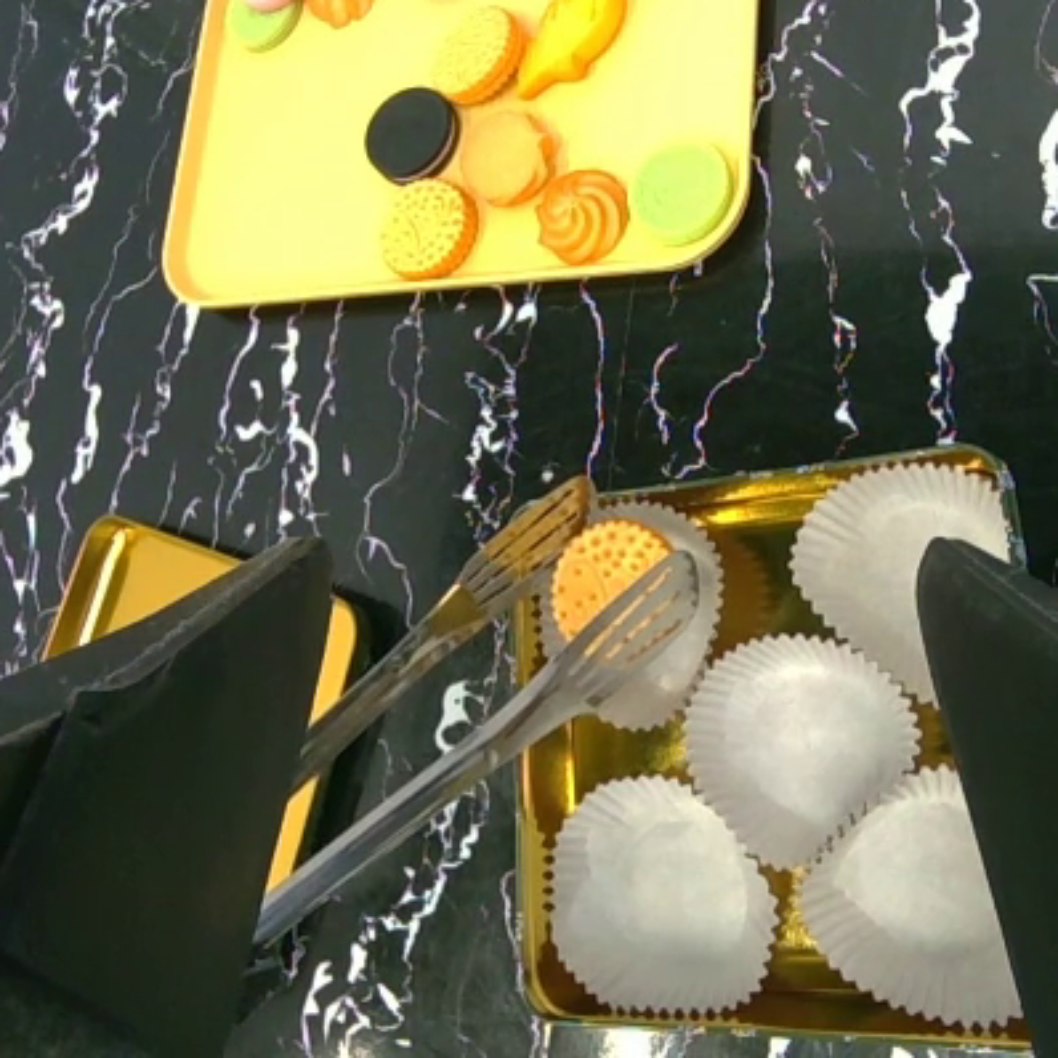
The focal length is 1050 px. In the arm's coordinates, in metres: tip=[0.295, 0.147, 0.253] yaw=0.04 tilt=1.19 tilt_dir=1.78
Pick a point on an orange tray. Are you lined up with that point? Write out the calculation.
Orange tray: pixel (301, 182)
Going straight down, the gripper lands at: (881, 659)
Offset right in the image: about -0.270 m
Offset up in the image: about 0.241 m
Image right, in the arm's axes = (cos(yaw), sin(yaw)) = (cos(0.04), sin(0.04)) = (0.999, 0.040)
Image up, in the arm's axes = (-sin(yaw), cos(yaw)) = (-0.040, 0.999)
Move = offset right * image right + offset up * image up = -0.270 * (0.999, 0.040) + 0.241 * (-0.040, 0.999) = (-0.279, 0.230) m
New position = tip + move = (0.295, 0.147) + (-0.279, 0.230) = (0.016, 0.377) m
Distance to move = sqrt((-0.279)^2 + 0.230^2) = 0.362 m
Lined up (within 0.02 m)? 0.362 >= 0.02, so no
